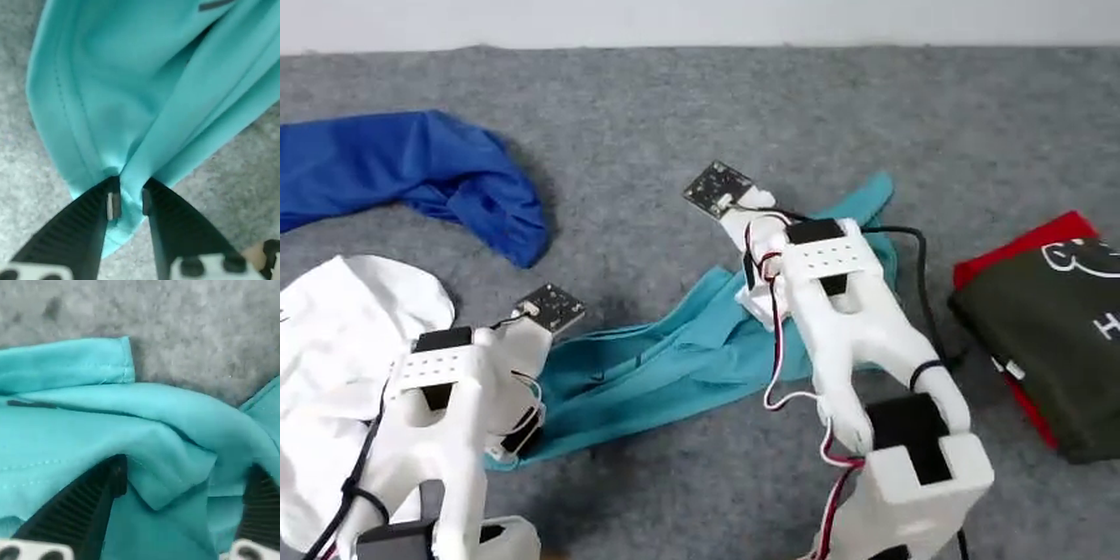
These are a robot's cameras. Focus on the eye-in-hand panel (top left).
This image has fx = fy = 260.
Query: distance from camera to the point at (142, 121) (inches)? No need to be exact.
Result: 4in
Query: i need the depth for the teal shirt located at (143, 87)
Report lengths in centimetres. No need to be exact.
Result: 10cm
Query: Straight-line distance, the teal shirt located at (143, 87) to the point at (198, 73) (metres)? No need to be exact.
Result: 0.02m
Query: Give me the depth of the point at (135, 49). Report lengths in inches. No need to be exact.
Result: 4in
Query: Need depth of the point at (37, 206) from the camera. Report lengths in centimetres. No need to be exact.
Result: 13cm
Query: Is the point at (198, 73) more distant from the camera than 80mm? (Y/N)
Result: Y
